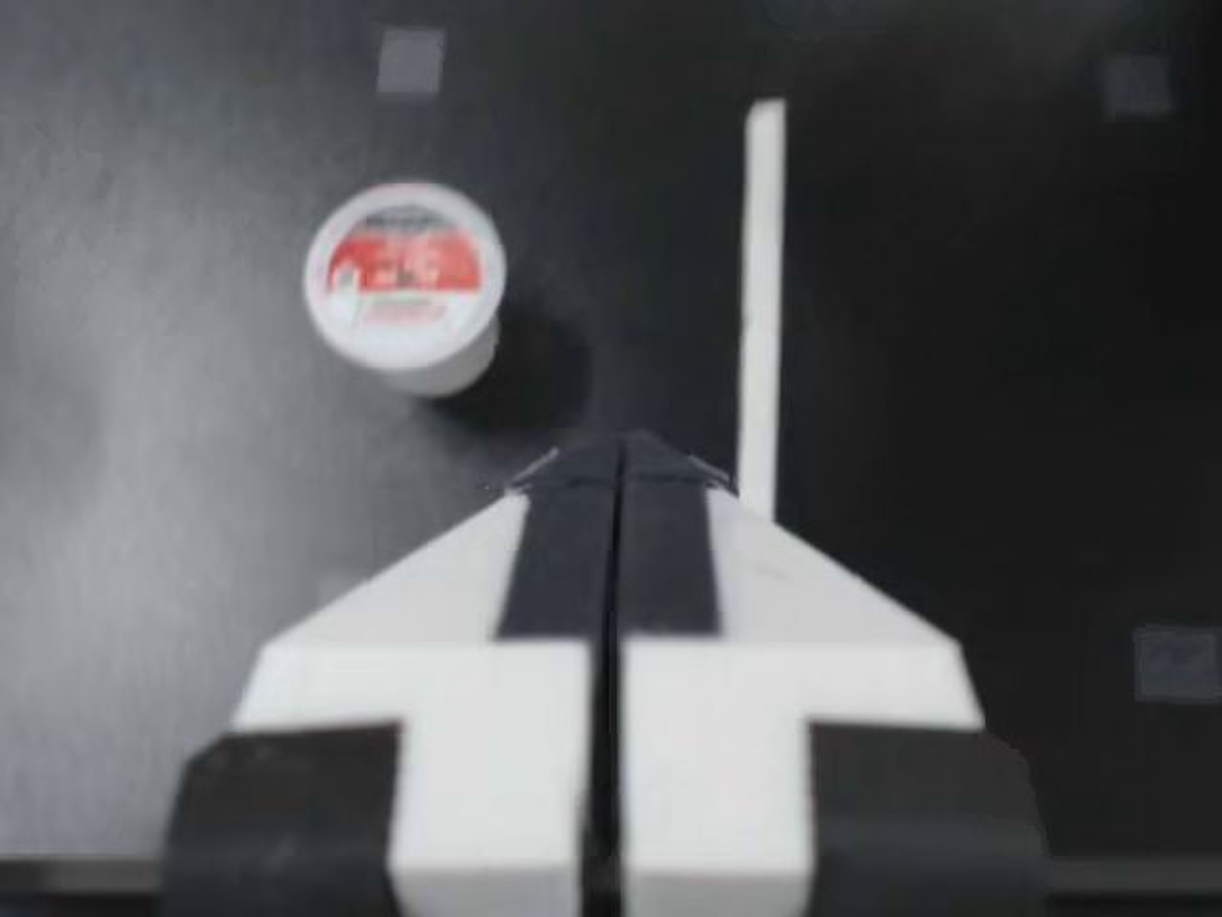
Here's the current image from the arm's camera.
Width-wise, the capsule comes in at 51 millimeters.
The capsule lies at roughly 306 millimeters from the camera.
